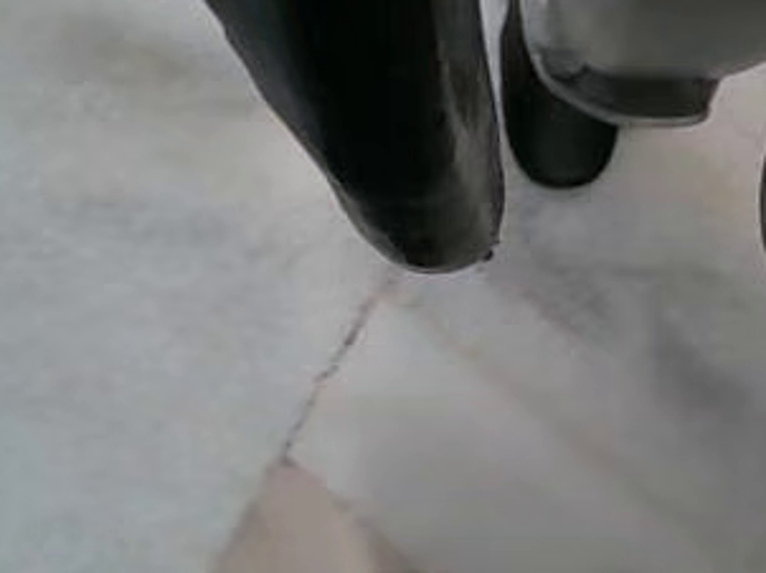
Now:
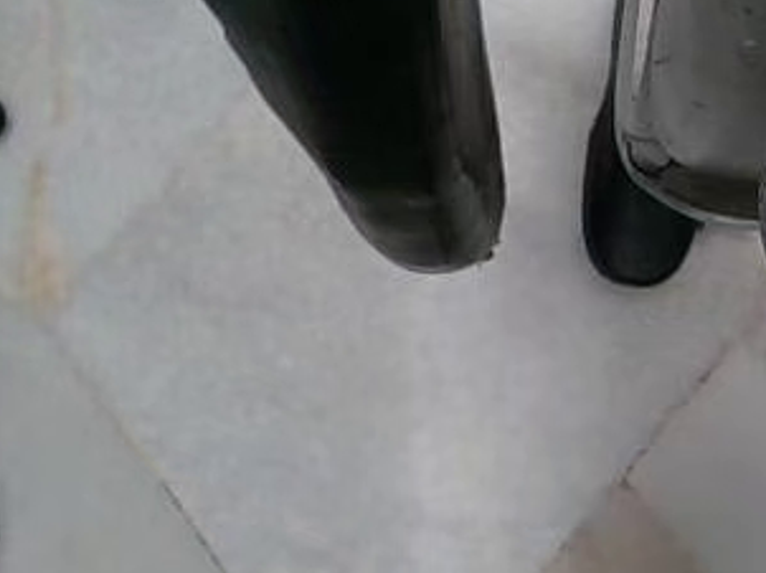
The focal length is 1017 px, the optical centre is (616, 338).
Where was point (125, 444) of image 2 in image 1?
out of view
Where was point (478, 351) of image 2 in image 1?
[107, 351]
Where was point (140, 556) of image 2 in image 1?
out of view
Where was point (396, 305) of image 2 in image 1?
[12, 319]
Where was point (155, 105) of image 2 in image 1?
out of view
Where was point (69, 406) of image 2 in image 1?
out of view
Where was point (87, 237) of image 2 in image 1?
out of view
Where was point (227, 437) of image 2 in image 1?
out of view
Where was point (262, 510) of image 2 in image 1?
out of view
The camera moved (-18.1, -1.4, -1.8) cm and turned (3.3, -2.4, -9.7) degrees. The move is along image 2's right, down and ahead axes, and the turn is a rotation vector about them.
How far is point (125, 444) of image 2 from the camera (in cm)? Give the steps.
Match in image 1: out of view, so can't triangulate
Depth ≈ 57.7 cm
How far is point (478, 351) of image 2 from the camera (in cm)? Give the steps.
Match in image 1: (107, 351)
Lens distortion: small
With the camera's turn undone = (107, 351) rotated by (-3.3, 2.4, 9.7) degrees = (159, 328)
Shift in x = 159 − 478 = -319 px
Pixels from centre = 159 − 616 = -457 px
Depth = (focal length × move right − pixels from centre × move ahead) ÷ shift = (1017 × (-18.1) − (-457) × (-1.8)) ÷ (-319) = (-18407.7 − 822.6) ÷ (-319) = -19230.3 ÷ (-319) = 60.3 cm
